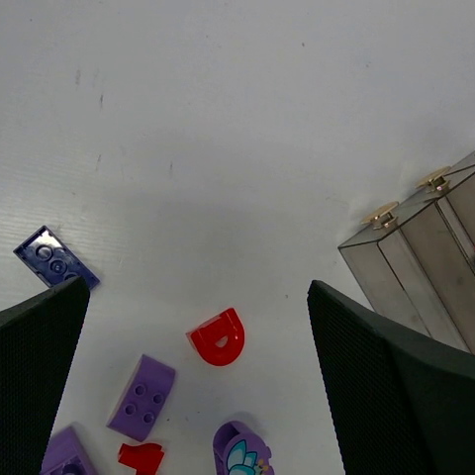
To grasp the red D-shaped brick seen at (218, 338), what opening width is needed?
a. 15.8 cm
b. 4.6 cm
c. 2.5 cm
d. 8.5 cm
b.

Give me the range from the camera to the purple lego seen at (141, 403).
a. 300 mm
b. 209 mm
a.

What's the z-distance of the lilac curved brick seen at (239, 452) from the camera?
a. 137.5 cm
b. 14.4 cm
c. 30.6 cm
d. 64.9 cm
c.

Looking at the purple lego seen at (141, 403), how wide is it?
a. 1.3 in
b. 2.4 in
a.

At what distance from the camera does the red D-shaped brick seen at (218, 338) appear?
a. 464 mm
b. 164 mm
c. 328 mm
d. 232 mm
c.

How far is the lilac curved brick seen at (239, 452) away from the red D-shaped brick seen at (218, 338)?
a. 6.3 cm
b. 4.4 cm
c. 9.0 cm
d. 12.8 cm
c.

